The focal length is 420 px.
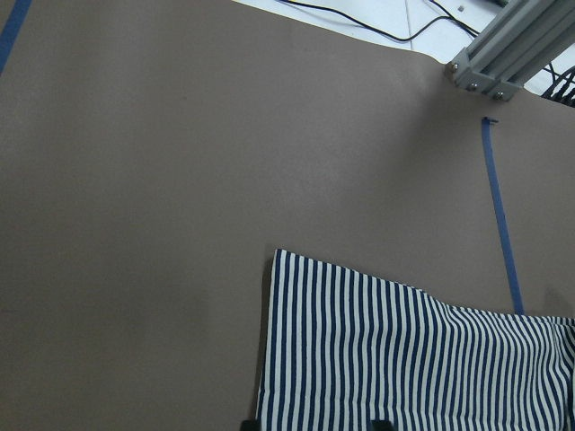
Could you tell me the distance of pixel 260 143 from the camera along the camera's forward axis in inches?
12.34

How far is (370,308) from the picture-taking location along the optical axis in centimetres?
28.4

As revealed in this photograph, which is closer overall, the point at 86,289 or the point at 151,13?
the point at 86,289

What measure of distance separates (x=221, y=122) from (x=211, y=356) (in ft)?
0.54

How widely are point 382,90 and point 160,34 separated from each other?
0.638ft

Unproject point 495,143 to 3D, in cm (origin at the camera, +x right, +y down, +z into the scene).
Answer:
(19.9, -7.2, 40.0)

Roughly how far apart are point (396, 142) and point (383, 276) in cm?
12.3

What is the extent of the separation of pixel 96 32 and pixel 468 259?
33.2 cm

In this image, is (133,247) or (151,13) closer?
(133,247)

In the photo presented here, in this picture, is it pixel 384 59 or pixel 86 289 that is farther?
pixel 384 59

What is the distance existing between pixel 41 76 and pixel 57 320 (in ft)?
0.54

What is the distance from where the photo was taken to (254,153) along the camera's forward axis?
309 mm

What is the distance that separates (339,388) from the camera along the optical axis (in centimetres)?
25.6

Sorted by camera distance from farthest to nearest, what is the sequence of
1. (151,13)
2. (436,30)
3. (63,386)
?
(436,30)
(151,13)
(63,386)

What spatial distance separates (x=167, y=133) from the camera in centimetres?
29.2

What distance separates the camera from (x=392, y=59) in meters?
0.40

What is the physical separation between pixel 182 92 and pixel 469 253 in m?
0.26

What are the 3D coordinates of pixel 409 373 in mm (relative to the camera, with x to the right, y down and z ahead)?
(80, 103, 277)

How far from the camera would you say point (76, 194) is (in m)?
0.26

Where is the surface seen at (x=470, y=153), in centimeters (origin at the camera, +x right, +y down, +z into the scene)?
(16.7, -6.0, 38.3)

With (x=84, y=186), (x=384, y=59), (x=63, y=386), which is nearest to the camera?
(x=63, y=386)

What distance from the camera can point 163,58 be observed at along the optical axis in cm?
31.6

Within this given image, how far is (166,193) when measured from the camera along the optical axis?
0.27 meters
